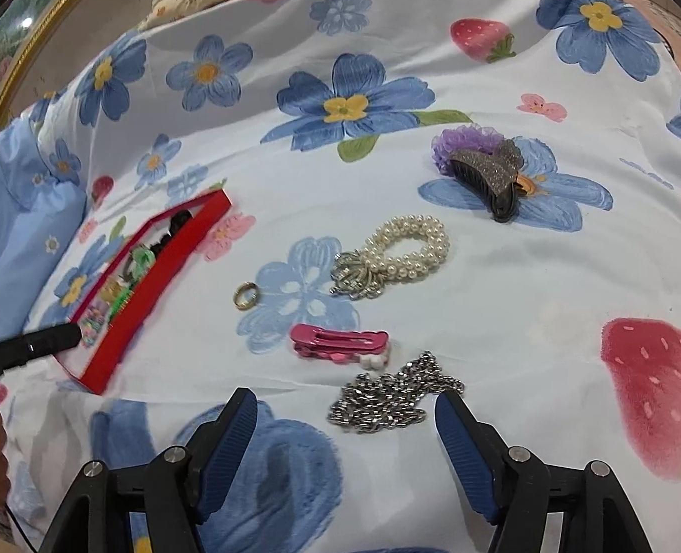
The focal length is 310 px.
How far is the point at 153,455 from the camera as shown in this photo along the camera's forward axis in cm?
12.9

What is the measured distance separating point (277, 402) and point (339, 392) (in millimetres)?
35

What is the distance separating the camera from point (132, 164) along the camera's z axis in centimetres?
59.0

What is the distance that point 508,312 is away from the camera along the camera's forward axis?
15.5 centimetres

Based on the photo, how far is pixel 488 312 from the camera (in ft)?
0.525

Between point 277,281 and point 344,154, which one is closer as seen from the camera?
point 277,281

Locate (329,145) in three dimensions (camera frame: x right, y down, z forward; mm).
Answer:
(-15, -177, 387)

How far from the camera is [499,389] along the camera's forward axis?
0.125 meters

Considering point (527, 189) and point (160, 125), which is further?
point (160, 125)

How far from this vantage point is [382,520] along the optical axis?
0.090 m

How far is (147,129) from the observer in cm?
53.3

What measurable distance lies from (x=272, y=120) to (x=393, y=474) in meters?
0.558

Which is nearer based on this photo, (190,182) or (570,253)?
(570,253)

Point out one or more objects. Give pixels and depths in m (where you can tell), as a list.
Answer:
- blue pillow (13, 219)
- flowered sheet (512, 318): 0.152 m
- silver chain (392, 393)
- purple scrunchie (462, 137): 0.267 m
- pearl bracelet (407, 251)
- ring (246, 294)

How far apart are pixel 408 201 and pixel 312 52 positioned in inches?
16.27

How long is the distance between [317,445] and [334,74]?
560 mm

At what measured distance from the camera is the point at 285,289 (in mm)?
229

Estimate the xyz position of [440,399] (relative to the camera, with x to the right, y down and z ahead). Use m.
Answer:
(0.039, 0.047, 0.109)
